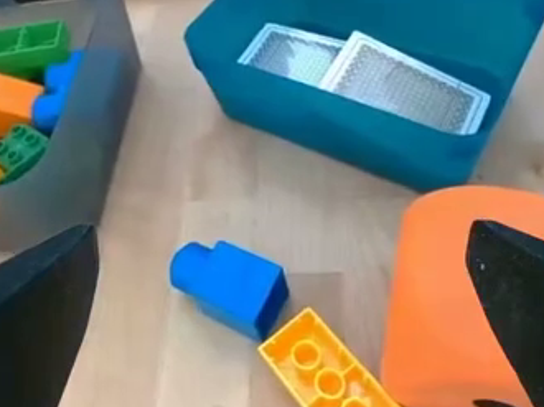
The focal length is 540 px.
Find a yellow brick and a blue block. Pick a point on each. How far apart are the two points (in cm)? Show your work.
Yellow brick: pixel (333, 373), depth ≈ 23.7 cm
Blue block: pixel (226, 289), depth ≈ 26.1 cm
Offset in the image plane ≈ 5.7 cm
Depth offset = 26.1 − 23.7 = 2.4 cm
Straight-line distance = √(offset in the image plane² + depth offset²) = √(5.7² + 2.4²) = 6.2 cm
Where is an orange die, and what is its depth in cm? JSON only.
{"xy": [437, 299], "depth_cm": 19.2}
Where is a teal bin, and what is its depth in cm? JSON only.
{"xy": [375, 60], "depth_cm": 32.3}
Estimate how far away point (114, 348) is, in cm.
28.6
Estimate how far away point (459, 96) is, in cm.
31.3
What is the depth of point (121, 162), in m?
0.367
